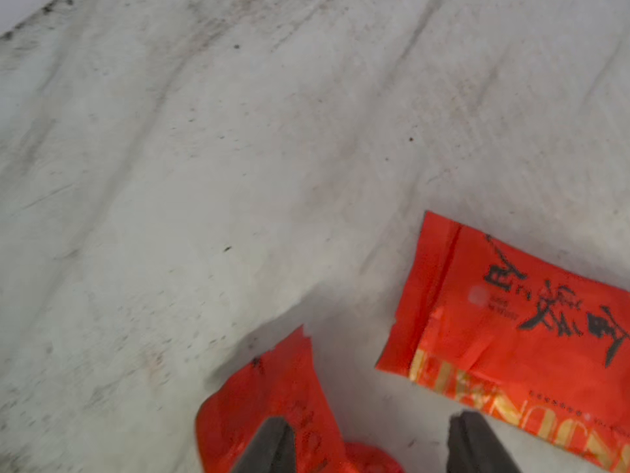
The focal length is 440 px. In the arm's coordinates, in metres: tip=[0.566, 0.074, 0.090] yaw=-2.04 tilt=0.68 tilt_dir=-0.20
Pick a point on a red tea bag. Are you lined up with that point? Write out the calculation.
Red tea bag: pixel (599, 369)
Going straight down, the gripper lands at: (406, 377)
Gap right in the image ≈ 0.063 m
Gap up in the image ≈ 0.005 m
Image right, in the arm's axes = (cos(yaw), sin(yaw)) = (cos(-2.04), sin(-2.04)) = (-0.452, -0.892)
Image up, in the arm's axes = (-sin(yaw), cos(yaw)) = (0.892, -0.452)
Move = gap right · image right + gap up · image up = 0.063 · (-0.452, -0.892) + 0.005 · (0.892, -0.452) = (-0.024, -0.058) m
Target = tip + move = (0.566, 0.074) + (-0.024, -0.058) = (0.542, 0.016) m
Distance to move = √((-0.024)² + (-0.058)²) = 0.063 m
Lined up (within 0.02 m)? 0.063 ≥ 0.02, so no
